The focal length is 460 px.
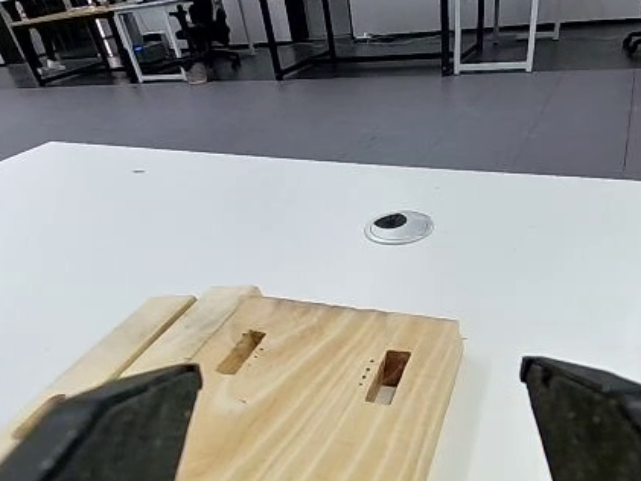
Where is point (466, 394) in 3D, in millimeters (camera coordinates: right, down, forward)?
(73, 77, 216)

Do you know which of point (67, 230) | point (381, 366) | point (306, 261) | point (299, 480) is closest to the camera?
point (299, 480)

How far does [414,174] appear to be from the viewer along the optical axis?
0.47 meters

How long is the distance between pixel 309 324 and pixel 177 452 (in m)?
0.17

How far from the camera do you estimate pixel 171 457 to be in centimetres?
8.5

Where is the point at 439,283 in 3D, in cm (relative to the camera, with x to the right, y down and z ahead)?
(8.0, 2.9, 30.7)

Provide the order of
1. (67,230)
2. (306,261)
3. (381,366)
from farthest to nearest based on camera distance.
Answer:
1. (67,230)
2. (306,261)
3. (381,366)

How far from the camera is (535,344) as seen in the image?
0.24 meters

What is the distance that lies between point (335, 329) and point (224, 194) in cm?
30.1

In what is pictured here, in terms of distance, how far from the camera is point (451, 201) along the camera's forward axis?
40.2 cm

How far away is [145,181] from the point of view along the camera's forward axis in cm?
58.0

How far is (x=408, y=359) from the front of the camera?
0.711 feet

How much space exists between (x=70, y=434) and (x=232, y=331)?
203mm

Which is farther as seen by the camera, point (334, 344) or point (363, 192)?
point (363, 192)

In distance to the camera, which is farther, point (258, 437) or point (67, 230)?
point (67, 230)

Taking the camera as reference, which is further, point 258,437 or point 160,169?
point 160,169

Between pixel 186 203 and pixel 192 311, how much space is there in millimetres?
231

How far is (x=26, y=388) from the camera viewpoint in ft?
0.97

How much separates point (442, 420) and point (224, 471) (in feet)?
0.32

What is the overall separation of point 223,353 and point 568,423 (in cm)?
20.2

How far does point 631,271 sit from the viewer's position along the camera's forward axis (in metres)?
0.28

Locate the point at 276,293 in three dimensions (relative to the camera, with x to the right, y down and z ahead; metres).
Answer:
(-0.032, 0.039, 0.337)

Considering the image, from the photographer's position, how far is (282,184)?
504mm
